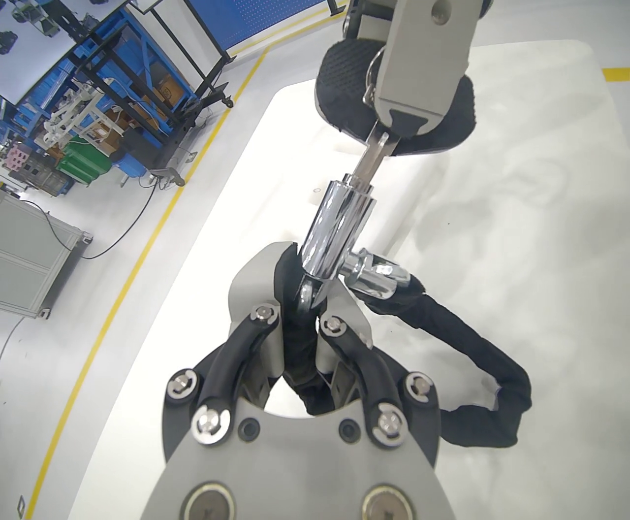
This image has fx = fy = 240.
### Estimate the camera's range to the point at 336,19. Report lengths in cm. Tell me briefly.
217.0 centimeters or so.

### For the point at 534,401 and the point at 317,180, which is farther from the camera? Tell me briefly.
the point at 317,180

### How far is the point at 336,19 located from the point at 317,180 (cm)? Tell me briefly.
Somewhere around 294.9 centimeters.

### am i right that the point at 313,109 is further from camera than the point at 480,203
Yes

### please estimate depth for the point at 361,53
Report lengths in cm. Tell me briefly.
Around 8.2 centimeters.

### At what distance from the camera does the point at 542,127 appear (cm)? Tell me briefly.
Somewhere near 27.0 centimeters.

